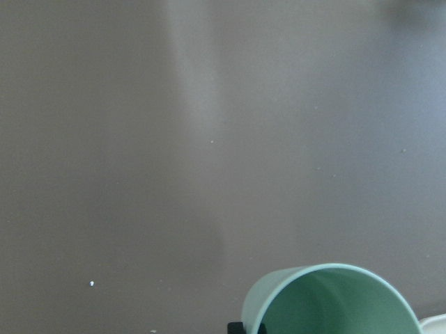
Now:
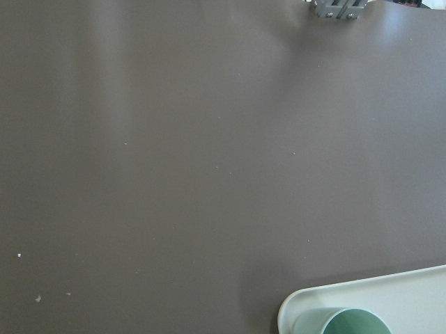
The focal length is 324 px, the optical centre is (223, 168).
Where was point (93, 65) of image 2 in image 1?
[163, 45]
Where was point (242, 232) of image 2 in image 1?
[356, 247]
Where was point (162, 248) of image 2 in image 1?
[263, 269]
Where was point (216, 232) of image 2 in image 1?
[325, 249]
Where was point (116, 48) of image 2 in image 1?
[189, 24]
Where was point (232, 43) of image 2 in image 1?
[321, 18]
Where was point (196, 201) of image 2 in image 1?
[299, 210]
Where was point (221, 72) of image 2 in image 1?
[312, 53]
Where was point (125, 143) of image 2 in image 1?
[209, 140]
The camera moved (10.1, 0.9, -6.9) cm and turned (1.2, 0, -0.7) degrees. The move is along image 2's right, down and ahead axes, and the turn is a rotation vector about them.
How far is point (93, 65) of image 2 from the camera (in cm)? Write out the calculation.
Same point in image 1: (163, 45)
Lens distortion: small
With the camera's turn undone = (163, 45) rotated by (-1.2, 0, 0.7) degrees = (165, 52)
Shift in x = 165 − 93 = 72 px
Pixels from centre = 165 − 223 = -58 px
Depth = (focal length × move right − pixels from centre × move ahead) ÷ shift = (324 × 10.1 − (-58) × (-6.9)) ÷ 72 = (3272.4 − 400.2) ÷ 72 = 2872.2 ÷ 72 = 39.9 cm
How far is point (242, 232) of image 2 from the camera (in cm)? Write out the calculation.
Same point in image 1: (356, 247)
Lens distortion: small
With the camera's turn undone = (356, 247) rotated by (-1.2, 0, 0.7) degrees = (356, 256)
Shift in x = 356 − 242 = 114 px
Pixels from centre = 356 − 223 = 133 px
Depth = (focal length × move right − pixels from centre × move ahead) ÷ shift = (324 × 10.1 − 133 × (-6.9)) ÷ 114 = (3272.4 − (-917.7)) ÷ 114 = 4190.1 ÷ 114 = 36.8 cm
